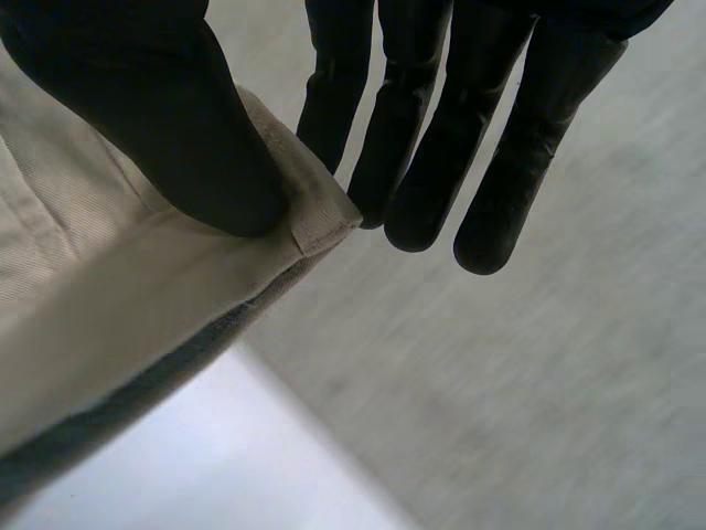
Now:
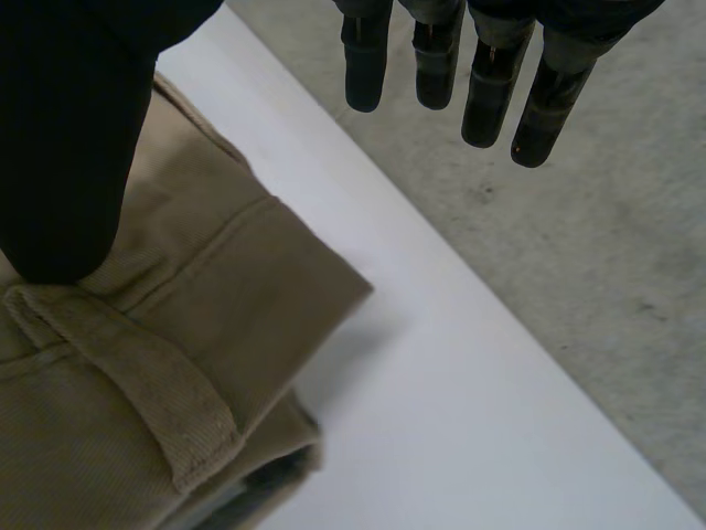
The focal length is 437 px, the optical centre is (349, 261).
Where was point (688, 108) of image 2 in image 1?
[463, 327]
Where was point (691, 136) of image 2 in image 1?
[467, 346]
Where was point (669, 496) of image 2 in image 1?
out of view
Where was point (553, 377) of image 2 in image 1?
out of view
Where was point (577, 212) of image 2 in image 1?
[404, 399]
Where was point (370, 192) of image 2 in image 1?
[245, 401]
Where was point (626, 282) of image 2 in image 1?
[443, 451]
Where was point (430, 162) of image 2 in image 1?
[298, 360]
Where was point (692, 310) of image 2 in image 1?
[488, 471]
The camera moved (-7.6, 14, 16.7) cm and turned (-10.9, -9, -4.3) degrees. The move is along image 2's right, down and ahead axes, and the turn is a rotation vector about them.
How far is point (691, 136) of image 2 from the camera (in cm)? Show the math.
Same point in image 1: (467, 346)
Lens distortion: small
Without the rotation = (467, 346) rotated by (10.9, 9, 4.3) degrees = (537, 276)
Parallax in x = 537 - 691 = -154 px
Pixels from centre = 537 - 349 = 188 px
Depth = (focal length · move right - pixels from centre · move ahead) / parallax = (437 · (-7.6) - 188 · 16.7) / (-154) = (-3321.2 - 3139.6) / (-154) = -6460.8 / (-154) = 42.0 cm
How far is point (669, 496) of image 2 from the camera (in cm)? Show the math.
Same point in image 1: out of view, so can't triangulate
Estimated depth ≈ 44.0 cm
